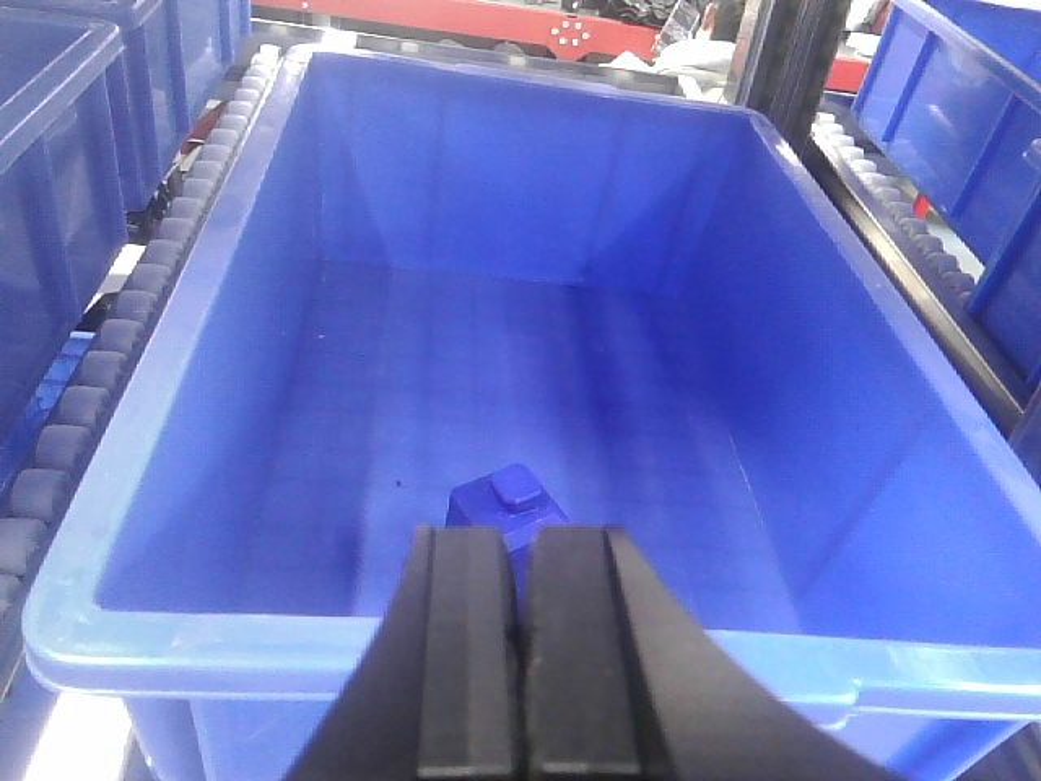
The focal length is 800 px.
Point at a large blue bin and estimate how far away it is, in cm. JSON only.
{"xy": [425, 300], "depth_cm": 64.6}
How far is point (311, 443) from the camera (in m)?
0.504
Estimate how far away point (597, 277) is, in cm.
69.5
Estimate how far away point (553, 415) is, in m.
0.566
